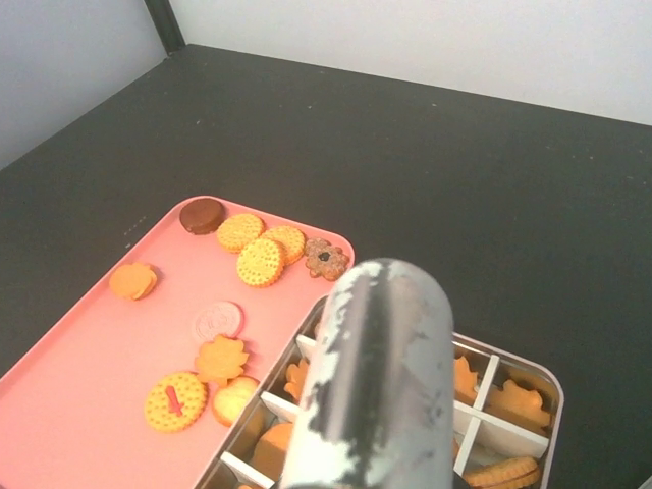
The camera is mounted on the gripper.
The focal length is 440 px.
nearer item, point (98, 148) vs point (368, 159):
point (368, 159)
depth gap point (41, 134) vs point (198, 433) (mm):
360
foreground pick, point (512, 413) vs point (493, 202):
point (512, 413)
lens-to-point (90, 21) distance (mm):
714
